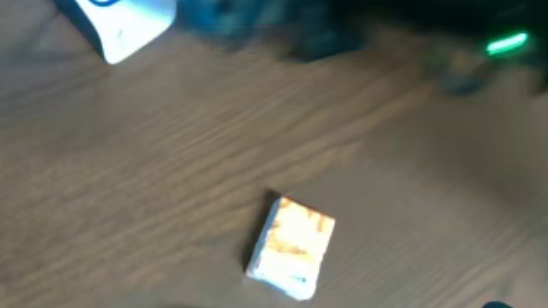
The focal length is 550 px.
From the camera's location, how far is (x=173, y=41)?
53.7cm

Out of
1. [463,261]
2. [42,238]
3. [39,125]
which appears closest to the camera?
[42,238]

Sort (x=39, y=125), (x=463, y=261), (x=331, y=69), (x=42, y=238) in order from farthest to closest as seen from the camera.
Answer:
(x=331, y=69)
(x=463, y=261)
(x=39, y=125)
(x=42, y=238)

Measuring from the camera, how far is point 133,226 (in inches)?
18.29

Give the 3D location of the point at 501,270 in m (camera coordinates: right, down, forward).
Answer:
(0.213, 0.110, 0.551)

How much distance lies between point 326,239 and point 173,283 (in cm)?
13.5

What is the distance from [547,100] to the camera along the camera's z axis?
2.104 ft

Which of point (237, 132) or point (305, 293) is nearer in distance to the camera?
point (305, 293)

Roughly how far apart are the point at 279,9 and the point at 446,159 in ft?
1.228

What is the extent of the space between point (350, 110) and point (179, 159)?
0.604 feet

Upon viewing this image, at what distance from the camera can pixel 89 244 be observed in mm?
448

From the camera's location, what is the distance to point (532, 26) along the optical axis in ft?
0.686

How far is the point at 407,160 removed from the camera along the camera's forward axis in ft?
1.850

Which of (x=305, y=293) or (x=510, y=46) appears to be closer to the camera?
(x=510, y=46)

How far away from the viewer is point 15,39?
49.1 cm

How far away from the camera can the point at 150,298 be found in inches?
17.64

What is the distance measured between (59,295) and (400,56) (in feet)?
1.377

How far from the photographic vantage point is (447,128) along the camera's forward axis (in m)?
0.591

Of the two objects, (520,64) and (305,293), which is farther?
(305,293)

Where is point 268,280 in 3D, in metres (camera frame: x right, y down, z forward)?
(-0.006, 0.104, 0.460)

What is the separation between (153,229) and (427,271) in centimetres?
25.6

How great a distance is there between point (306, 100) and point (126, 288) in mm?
252

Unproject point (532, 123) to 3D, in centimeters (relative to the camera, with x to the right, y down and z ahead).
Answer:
(27.4, -3.3, 62.4)
